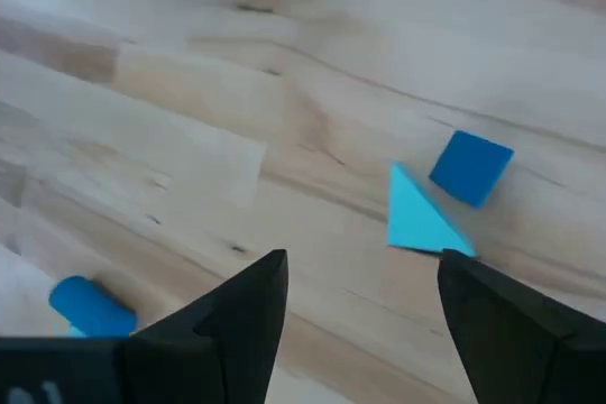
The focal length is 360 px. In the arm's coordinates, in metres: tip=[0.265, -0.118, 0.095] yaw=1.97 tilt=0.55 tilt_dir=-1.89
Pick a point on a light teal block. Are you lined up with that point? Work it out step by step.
Light teal block: at (420, 229)
Going straight down, the gripper lands at: (418, 240)
Gap right in the picture ≈ 0.001 m
Gap up in the picture ≈ 0.005 m
Picture right, in the arm's axes = (cos(yaw), sin(yaw)) = (cos(1.97), sin(1.97)) = (-0.389, 0.921)
Picture up, in the arm's axes = (-sin(yaw), cos(yaw)) = (-0.921, -0.389)
Move = gap right * picture right + gap up * picture up = 0.001 * (-0.389, 0.921) + 0.005 * (-0.921, -0.389) = (-0.005, -0.001) m
New position = tip + move = (0.265, -0.118) + (-0.005, -0.001) = (0.260, -0.119) m
Length of the move = sqrt((-0.005)^2 + (-0.001)^2) = 0.005 m
Lined up (within 0.02 m)? 0.005 < 0.02, so yes
